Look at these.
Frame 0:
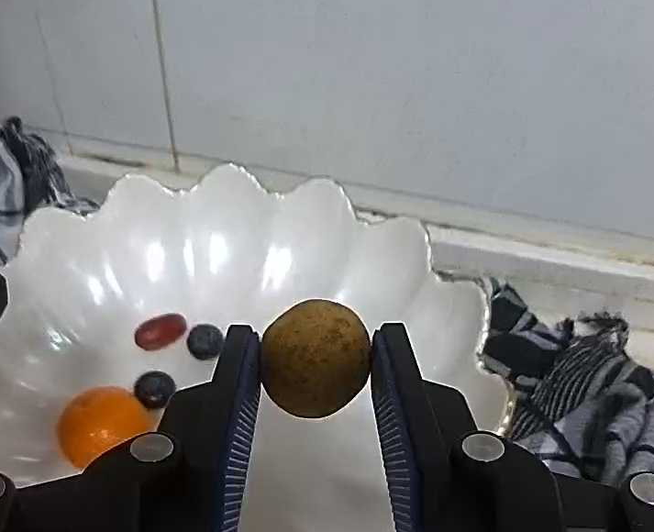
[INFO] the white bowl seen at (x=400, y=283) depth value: 314 millimeters
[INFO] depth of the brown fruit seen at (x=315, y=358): 120 millimeters
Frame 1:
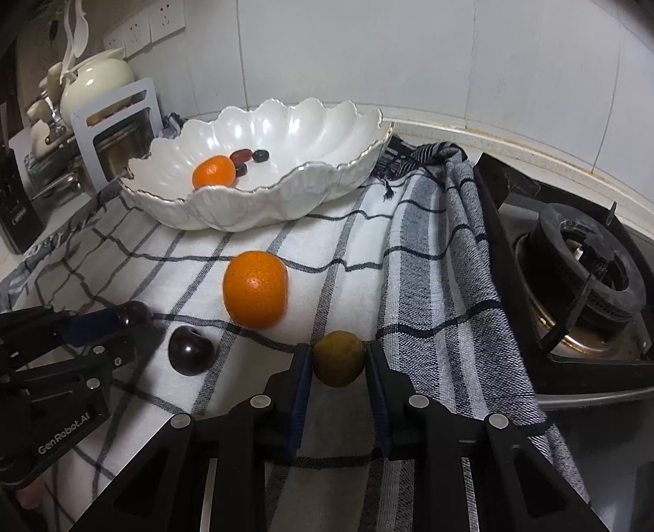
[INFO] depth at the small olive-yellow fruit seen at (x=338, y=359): 114 millimeters
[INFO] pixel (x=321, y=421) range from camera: 117 millimeters
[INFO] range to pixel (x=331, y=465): 100 millimeters
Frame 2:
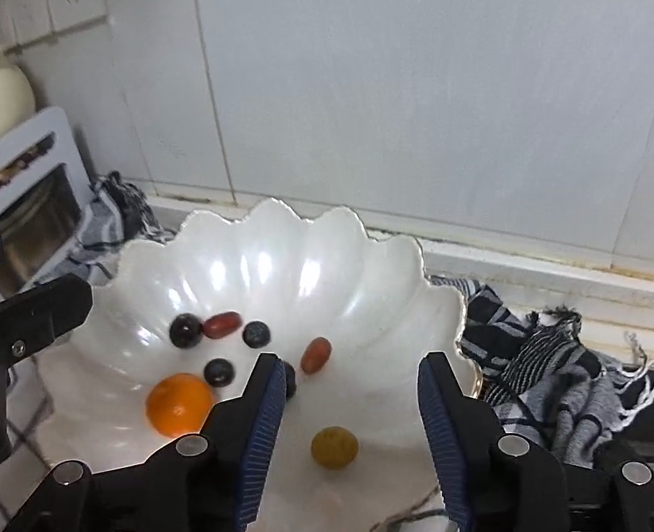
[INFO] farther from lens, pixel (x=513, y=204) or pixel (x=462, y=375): Pixel (x=513, y=204)
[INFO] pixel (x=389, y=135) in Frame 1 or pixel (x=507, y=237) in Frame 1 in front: Pixel (x=507, y=237) in Frame 1
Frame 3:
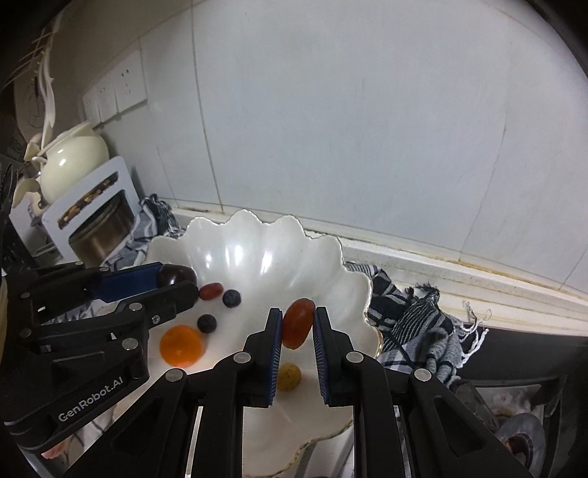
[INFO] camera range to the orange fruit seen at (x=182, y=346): 182 millimeters
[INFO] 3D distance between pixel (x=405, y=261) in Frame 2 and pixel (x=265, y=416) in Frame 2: 225 millimeters
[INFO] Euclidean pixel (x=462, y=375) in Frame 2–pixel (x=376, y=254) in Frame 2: 128 millimeters
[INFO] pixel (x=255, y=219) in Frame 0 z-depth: 349 millimeters
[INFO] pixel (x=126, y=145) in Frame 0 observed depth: 398 millimeters
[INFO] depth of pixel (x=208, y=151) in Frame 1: 320 millimeters
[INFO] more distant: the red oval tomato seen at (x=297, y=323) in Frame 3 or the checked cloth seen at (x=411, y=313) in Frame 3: The checked cloth
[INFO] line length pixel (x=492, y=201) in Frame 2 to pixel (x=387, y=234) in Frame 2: 95 millimeters
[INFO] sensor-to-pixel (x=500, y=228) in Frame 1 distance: 144 millimeters
